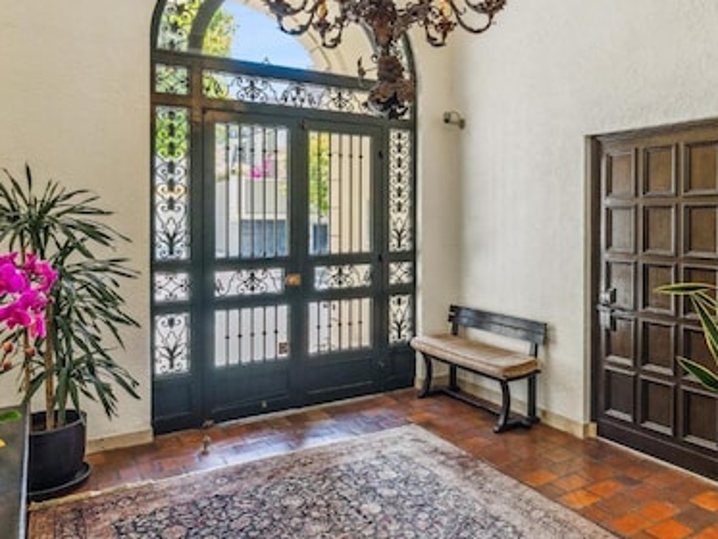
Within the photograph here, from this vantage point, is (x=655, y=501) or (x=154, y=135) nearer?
(x=655, y=501)

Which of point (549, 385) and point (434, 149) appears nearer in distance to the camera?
point (549, 385)

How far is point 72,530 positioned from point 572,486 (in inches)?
101

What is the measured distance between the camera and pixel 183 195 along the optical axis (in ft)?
14.1

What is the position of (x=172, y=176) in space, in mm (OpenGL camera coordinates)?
(-1290, 667, -4256)

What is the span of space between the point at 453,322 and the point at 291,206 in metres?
1.73

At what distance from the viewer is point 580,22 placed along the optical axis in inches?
148

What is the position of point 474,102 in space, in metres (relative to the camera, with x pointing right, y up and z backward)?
(1.00, 1.43, -4.86)

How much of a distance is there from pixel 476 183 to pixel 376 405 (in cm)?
202

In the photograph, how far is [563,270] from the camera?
13.3 ft

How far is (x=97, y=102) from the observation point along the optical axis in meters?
3.95

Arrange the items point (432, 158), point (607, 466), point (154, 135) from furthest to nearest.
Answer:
1. point (432, 158)
2. point (154, 135)
3. point (607, 466)

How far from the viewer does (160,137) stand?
4196 millimetres

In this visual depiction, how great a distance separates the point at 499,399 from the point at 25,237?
11.3 feet

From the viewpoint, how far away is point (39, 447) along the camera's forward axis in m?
3.40

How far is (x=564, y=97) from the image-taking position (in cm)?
393

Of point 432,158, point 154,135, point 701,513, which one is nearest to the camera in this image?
point 701,513

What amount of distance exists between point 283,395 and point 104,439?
1.24 m

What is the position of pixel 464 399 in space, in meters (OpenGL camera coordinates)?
(0.88, -1.05, -4.77)

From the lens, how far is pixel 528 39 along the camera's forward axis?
4.22m

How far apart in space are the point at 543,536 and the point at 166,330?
112 inches

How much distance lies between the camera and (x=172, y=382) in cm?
437

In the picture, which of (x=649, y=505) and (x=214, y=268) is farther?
(x=214, y=268)
